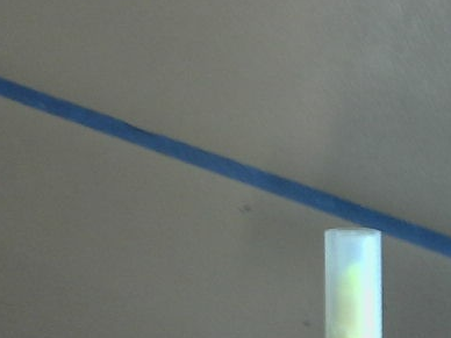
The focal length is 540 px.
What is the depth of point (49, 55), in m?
0.331
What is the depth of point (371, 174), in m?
0.303
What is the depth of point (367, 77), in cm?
32.0
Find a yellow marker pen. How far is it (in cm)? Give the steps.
Location: (352, 249)
Edges: (326, 317), (381, 316)
Size in pixels = √((381 - 326)² + (317 - 316)²) = 55 px
Actual size ≈ 1.5 cm
Depth = focal length · actual size / size in pixels = 540 · 1.5 / 55 = 14.7 cm
